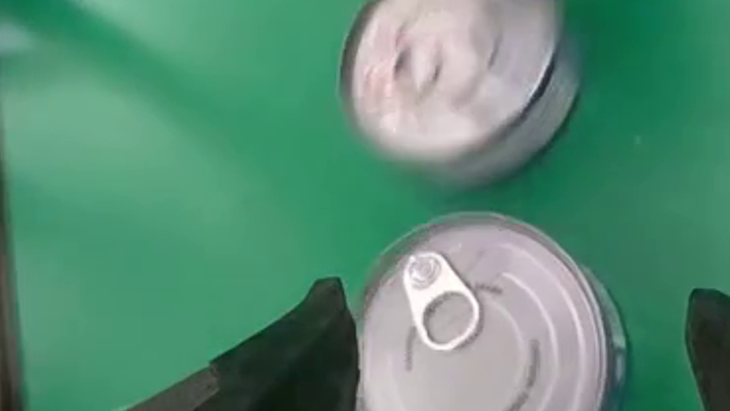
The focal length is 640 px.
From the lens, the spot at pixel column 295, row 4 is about 32.3cm away.
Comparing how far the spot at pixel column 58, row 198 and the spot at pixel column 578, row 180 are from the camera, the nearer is the spot at pixel column 578, row 180.
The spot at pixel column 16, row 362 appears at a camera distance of 36.5cm.
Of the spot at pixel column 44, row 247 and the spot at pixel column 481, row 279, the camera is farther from the spot at pixel column 44, row 247.
